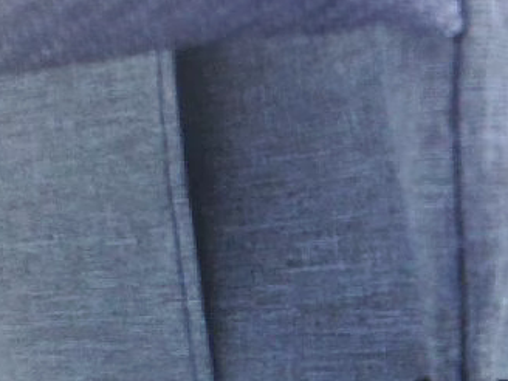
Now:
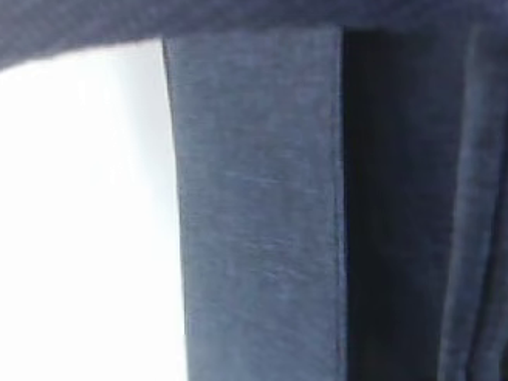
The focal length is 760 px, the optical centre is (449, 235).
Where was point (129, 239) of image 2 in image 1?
out of view
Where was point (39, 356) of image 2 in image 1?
out of view
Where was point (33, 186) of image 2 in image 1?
out of view
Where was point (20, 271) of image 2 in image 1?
out of view
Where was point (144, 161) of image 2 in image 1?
out of view
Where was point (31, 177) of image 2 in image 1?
out of view
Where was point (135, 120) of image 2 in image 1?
out of view
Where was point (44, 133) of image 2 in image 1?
out of view
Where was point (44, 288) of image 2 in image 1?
out of view
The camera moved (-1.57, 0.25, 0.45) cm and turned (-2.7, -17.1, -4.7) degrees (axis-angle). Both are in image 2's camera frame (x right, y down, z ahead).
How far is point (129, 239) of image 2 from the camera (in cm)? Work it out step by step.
In image 1: out of view, so can't triangulate
Depth by eye ≈ 25.2 cm
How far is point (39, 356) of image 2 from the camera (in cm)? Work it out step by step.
In image 1: out of view, so can't triangulate
Depth by eye ≈ 24.8 cm
